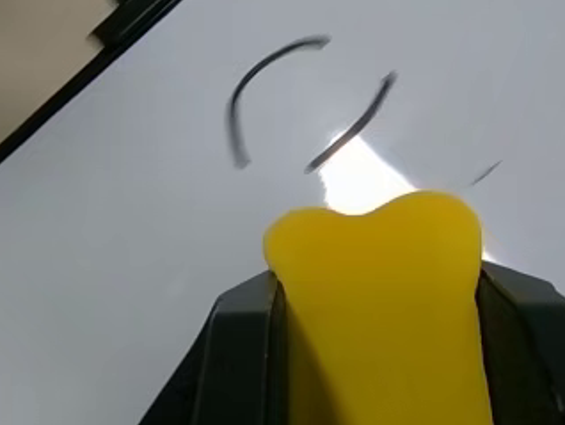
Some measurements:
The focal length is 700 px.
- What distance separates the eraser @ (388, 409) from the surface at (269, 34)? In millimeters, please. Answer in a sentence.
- distance from the eraser @ (388, 409) to the surface at (269, 34) is roughly 99 mm
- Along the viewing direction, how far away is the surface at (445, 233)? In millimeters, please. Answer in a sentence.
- From the lens, the surface at (445, 233) is about 96 mm away.
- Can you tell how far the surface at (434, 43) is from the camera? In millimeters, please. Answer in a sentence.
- The depth of the surface at (434, 43) is 144 mm.
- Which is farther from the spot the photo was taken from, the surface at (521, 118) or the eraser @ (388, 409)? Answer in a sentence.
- Of the surface at (521, 118) and the eraser @ (388, 409), the one with the larger depth is the surface at (521, 118).
